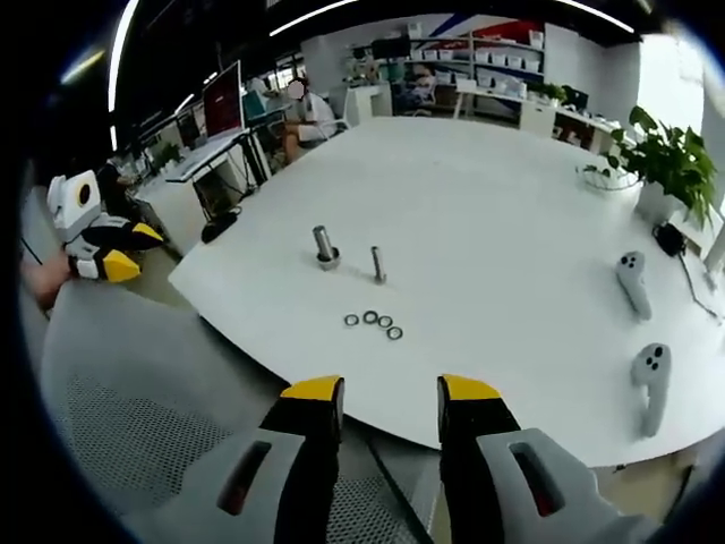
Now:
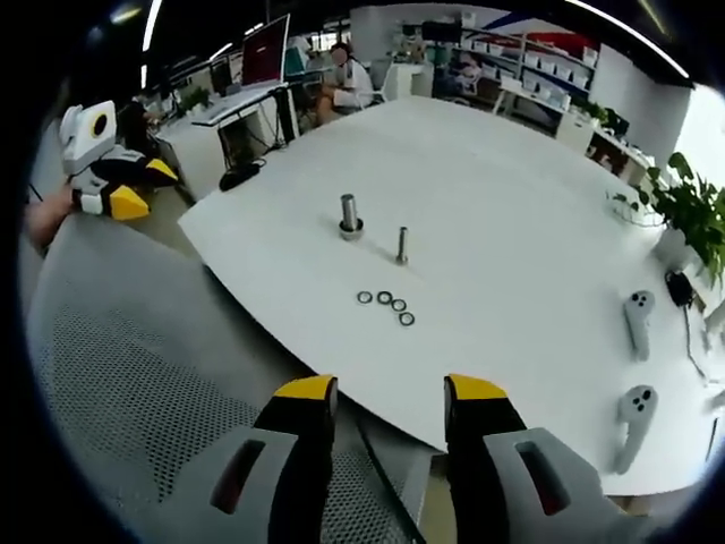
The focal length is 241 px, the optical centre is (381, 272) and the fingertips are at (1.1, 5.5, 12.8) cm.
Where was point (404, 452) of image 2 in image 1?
[414, 462]
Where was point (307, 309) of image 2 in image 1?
[299, 341]
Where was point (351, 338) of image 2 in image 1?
[345, 360]
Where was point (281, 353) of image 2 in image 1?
[282, 385]
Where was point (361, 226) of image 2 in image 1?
[338, 253]
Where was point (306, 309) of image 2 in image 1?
[298, 341]
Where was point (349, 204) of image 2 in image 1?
[321, 235]
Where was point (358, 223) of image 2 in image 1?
[334, 252]
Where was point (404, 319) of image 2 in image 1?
[392, 333]
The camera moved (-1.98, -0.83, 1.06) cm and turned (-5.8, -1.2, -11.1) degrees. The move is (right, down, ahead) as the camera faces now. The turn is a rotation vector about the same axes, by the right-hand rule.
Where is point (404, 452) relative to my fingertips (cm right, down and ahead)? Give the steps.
In image 1: (414, 462)
Lens distortion: too large to triangulate
Depth by eye ≈ 17.6 cm
Right of the camera ≈ 2.2 cm
Down from the camera ≈ 16.7 cm
Offset = (right, down, depth) − fingertips = (2.2, 16.7, 17.6) − (1.1, 5.5, 12.8) = (1.1, 11.2, 4.8) cm
Between the fingers? no
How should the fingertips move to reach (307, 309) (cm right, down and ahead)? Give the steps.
In image 1: (299, 341)
Lens distortion: too large to triangulate
Depth by eye ≈ 28.1 cm
Right of the camera ≈ -9.0 cm
Down from the camera ≈ 4.6 cm
Offset = (right, down, depth) − fingertips = (-9.0, 4.6, 28.1) − (1.1, 5.5, 12.8) = (-10.1, -0.9, 15.3) cm
Between the fingers? no
